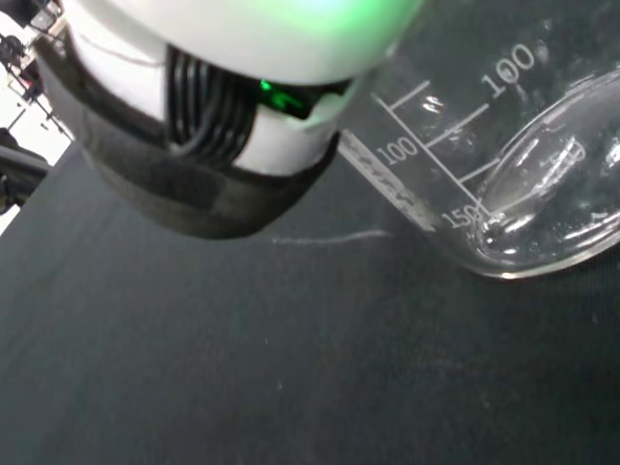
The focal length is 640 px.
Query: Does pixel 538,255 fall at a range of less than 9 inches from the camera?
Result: yes
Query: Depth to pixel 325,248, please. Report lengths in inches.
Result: 7.9 inches
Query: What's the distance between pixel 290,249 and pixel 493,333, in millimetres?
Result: 95 millimetres
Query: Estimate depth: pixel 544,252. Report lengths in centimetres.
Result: 13.4 centimetres
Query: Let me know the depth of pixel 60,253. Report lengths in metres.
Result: 0.425 metres
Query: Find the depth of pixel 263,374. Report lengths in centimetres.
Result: 18.0 centimetres
